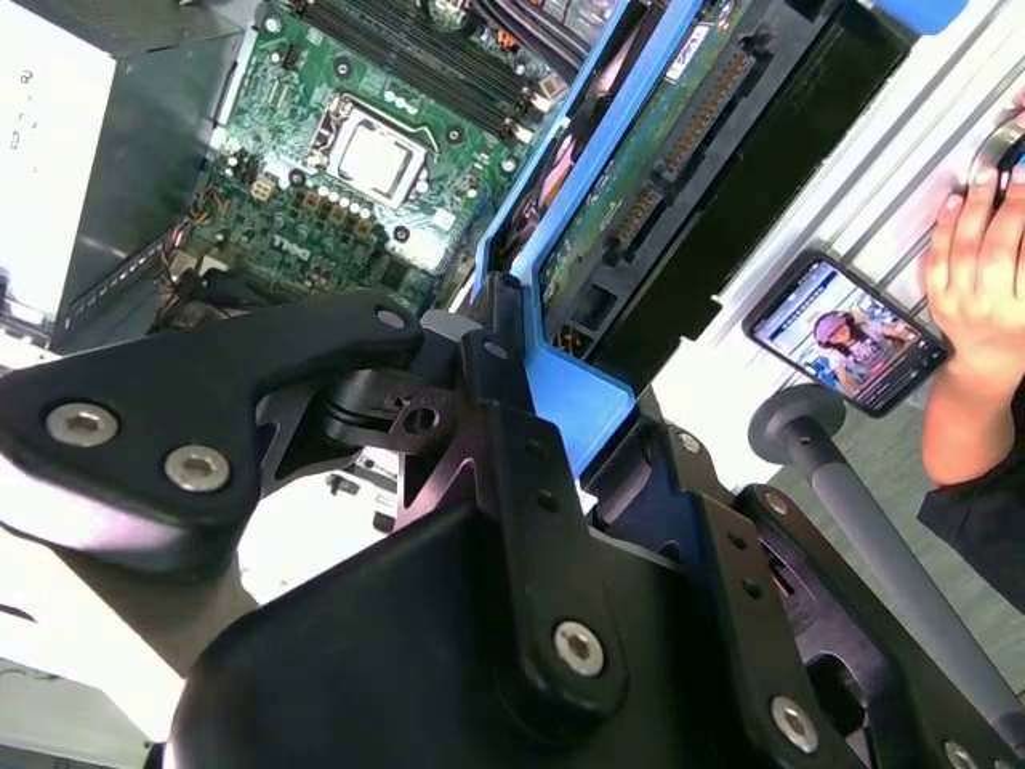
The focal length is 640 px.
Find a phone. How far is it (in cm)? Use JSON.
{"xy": [824, 321], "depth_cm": 47.6}
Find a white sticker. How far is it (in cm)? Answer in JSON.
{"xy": [442, 220], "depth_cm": 42.3}
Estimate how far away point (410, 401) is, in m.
0.108
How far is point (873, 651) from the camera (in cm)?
9.3
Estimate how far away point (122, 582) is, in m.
0.064
